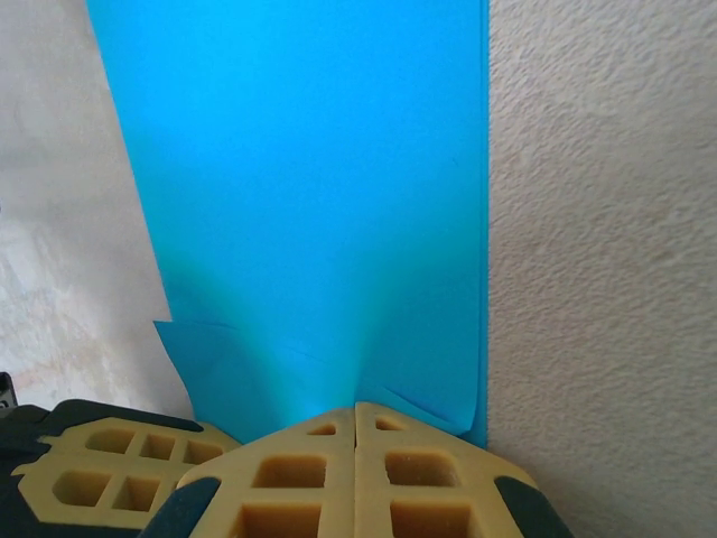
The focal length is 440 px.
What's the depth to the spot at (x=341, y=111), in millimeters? 73
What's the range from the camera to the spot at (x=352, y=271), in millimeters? 82
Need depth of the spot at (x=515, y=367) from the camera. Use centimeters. 6.7
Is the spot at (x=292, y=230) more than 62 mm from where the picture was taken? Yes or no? Yes.
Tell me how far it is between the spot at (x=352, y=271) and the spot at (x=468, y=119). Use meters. 0.034
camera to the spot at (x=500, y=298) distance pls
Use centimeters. 6.5
